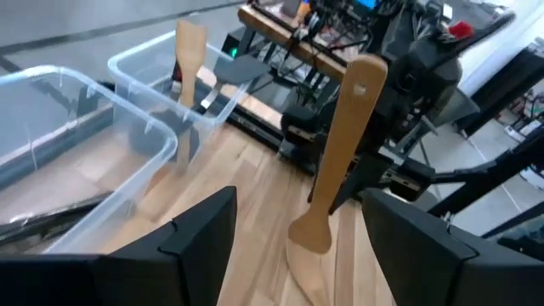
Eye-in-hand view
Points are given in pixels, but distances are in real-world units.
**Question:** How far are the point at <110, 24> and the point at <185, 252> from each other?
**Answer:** Straight line: 303.9 cm.

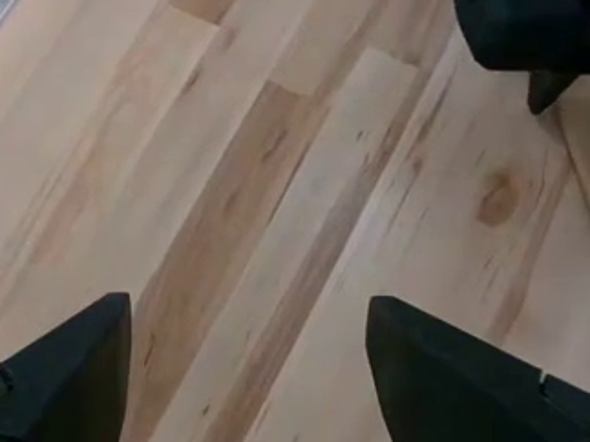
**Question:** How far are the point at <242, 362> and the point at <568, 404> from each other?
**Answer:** Straight line: 26.8 cm.

